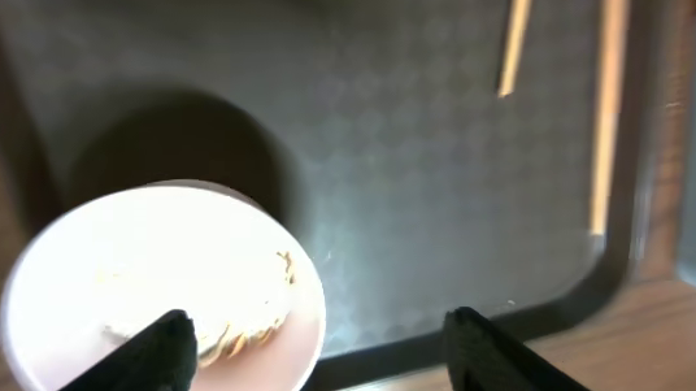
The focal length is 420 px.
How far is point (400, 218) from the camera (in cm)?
21.4
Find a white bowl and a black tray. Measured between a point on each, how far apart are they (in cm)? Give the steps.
White bowl: at (181, 225), depth: about 19.2 cm
Black tray: at (274, 70), depth: about 18.4 cm
Offset in the image plane: about 8.1 cm
Depth offset = 19.2 - 18.4 = 0.8 cm
Distance = sqrt(offset in the image plane^2 + depth offset^2) = sqrt(8.1^2 + 0.8^2) = 8.1 cm
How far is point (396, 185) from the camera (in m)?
0.21
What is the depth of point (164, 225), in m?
0.19
